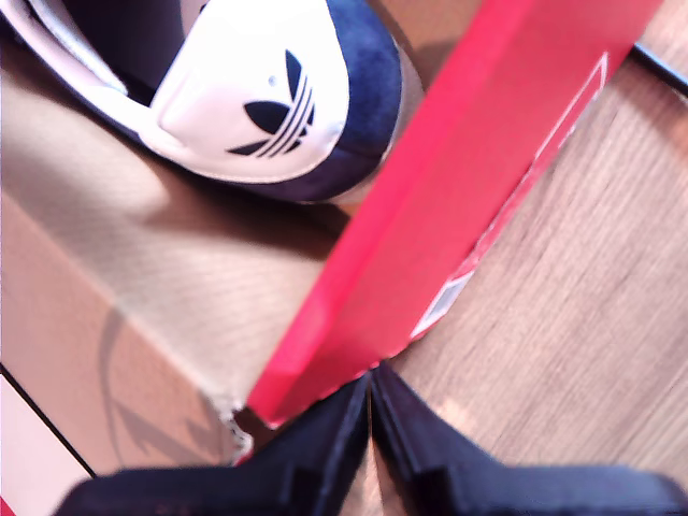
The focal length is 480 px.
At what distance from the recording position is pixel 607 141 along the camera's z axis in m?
0.162

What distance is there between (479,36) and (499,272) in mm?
122

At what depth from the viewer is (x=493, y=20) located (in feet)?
0.217

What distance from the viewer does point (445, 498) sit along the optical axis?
55 mm

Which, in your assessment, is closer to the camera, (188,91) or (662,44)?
(188,91)

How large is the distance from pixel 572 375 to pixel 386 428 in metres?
0.100

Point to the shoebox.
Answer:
(462, 194)

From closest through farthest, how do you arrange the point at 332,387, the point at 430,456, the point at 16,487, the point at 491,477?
the point at 491,477
the point at 430,456
the point at 332,387
the point at 16,487

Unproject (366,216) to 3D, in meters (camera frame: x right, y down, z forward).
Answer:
(0.001, -0.008, 0.072)

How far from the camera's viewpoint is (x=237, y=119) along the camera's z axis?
99 mm

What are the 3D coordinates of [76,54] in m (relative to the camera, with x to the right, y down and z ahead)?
(-0.072, -0.056, 0.127)

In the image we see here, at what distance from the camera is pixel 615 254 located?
6.40 inches

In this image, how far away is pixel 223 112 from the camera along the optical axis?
0.321 ft

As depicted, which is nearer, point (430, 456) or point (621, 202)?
point (430, 456)

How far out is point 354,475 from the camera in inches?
4.02

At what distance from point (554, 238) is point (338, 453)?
4.74 inches

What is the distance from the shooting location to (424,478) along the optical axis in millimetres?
68
